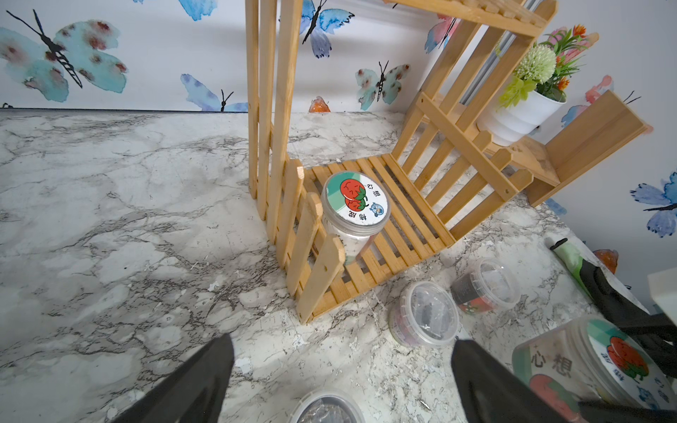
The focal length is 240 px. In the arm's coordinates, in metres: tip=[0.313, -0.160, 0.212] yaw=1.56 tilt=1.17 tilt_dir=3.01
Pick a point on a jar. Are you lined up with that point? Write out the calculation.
Jar: at (584, 362)
Where the gripper would land if lowered straight down: (286, 394)
Error right in the image ≈ 0.243 m
Error up in the image ≈ 0.018 m
Image right, in the arm's axes = (cos(yaw), sin(yaw)) = (cos(1.56), sin(1.56)) = (0.011, 1.000)
Image up, in the arm's axes = (-sin(yaw), cos(yaw)) = (-1.000, 0.011)
Move = error right × image right + error up × image up = 0.243 × (0.011, 1.000) + 0.018 × (-1.000, 0.011) = (-0.015, 0.243) m
Target = tip + move = (0.313, -0.160) + (-0.015, 0.243) = (0.298, 0.083) m
Distance to move = √((-0.015)² + 0.243²) = 0.243 m
Lined up (within 0.02 m)? 0.243 ≥ 0.02, so no
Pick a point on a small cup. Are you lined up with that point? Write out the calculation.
Small cup: at (485, 289)
Where the gripper would land if lowered straight down: (286, 394)
Error right in the image ≈ 0.238 m
Error up in the image ≈ 0.107 m
Image right, in the arm's axes = (cos(yaw), sin(yaw)) = (cos(1.56), sin(1.56)) = (0.011, 1.000)
Image up, in the arm's axes = (-sin(yaw), cos(yaw)) = (-1.000, 0.011)
Move = error right × image right + error up × image up = 0.238 × (0.011, 1.000) + 0.107 × (-1.000, 0.011) = (-0.104, 0.239) m
Target = tip + move = (0.313, -0.160) + (-0.104, 0.239) = (0.209, 0.079) m
Distance to move = √((-0.104)² + 0.239²) = 0.261 m
Lined up (within 0.02 m)? 0.261 ≥ 0.02, so no
